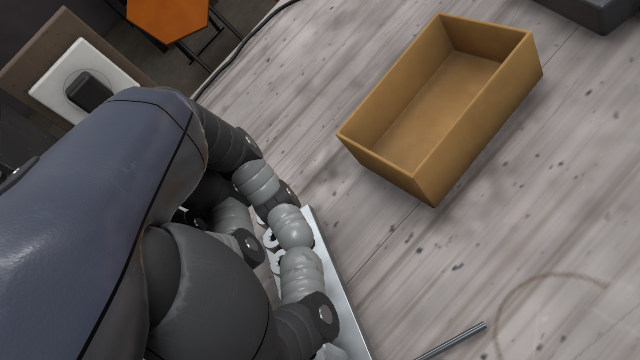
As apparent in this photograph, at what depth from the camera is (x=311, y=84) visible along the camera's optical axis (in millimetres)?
492

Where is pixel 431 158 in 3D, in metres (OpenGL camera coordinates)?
(0.073, 0.014, -0.310)

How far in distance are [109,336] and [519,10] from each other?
1.348 feet

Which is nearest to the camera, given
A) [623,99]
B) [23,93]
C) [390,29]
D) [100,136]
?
[100,136]

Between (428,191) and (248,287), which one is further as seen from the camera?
(428,191)

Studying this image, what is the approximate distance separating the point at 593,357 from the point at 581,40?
0.225 meters

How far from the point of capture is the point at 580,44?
34.5 centimetres

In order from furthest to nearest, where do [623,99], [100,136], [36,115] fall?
[36,115] > [623,99] > [100,136]

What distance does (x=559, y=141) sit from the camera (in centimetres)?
31.5

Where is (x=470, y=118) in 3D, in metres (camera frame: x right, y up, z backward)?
(0.101, 0.041, -0.317)

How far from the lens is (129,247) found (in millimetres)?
87

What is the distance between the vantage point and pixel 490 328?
0.278m

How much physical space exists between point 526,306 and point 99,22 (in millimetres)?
3583

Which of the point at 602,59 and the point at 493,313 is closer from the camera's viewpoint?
the point at 493,313

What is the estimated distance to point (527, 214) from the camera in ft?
0.989

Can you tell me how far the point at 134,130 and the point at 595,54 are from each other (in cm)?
33.7

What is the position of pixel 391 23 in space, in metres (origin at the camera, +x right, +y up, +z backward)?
(0.072, 0.157, -0.474)

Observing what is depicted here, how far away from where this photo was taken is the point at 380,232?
1.158 ft

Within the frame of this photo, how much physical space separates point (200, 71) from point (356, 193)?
206.7 centimetres

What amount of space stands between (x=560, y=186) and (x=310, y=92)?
0.867 ft

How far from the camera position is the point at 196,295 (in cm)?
9.6

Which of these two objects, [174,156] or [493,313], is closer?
[174,156]

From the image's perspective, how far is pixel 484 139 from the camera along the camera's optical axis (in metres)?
0.337
